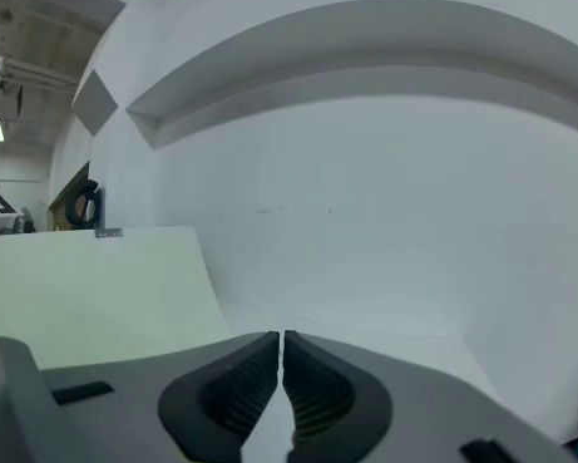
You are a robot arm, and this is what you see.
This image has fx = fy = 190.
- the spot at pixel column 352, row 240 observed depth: 42.6 cm.
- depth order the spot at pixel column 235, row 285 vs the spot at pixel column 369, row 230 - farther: The spot at pixel column 235, row 285.
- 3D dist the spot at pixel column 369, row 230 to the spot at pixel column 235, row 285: 41.4 cm.
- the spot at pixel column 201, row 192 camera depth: 59.6 cm.
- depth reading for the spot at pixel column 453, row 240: 34.0 cm.
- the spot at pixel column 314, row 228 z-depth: 46.0 cm.
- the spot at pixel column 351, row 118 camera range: 41.2 cm.
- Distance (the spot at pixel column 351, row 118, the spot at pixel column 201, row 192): 50.1 cm.
